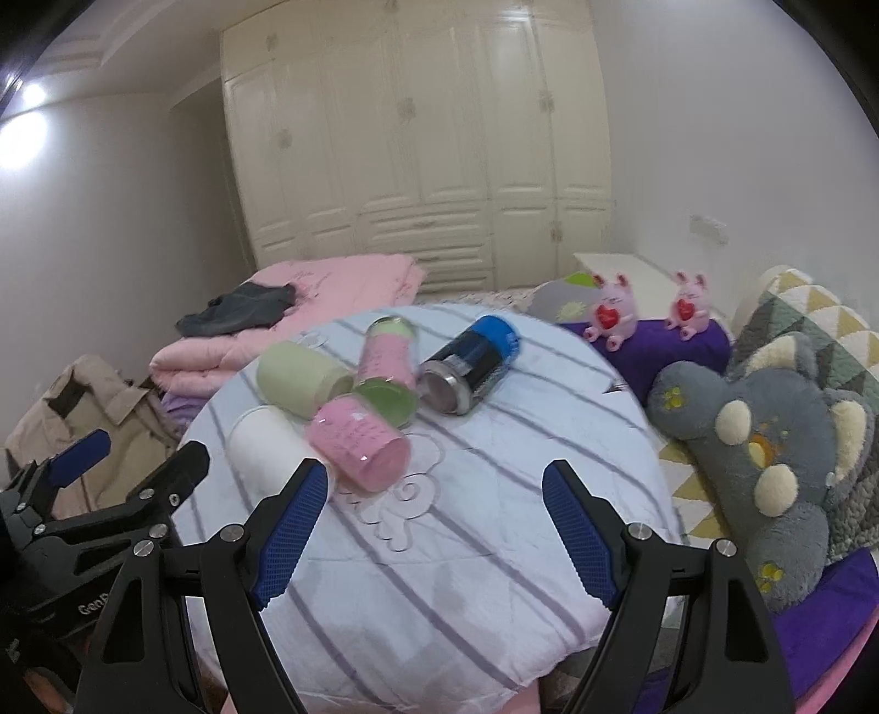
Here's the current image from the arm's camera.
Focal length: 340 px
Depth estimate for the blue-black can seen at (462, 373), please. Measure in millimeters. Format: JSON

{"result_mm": 313}

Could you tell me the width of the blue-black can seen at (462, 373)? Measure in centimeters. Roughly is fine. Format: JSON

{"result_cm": 6}

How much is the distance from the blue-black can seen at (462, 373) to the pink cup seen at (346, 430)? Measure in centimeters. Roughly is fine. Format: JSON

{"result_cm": 12}

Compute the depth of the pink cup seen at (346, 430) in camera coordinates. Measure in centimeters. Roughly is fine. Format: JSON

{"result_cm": 26}

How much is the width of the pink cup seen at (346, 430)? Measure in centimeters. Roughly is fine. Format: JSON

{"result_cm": 5}

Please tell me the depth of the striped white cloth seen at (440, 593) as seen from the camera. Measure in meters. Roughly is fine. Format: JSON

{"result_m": 0.19}

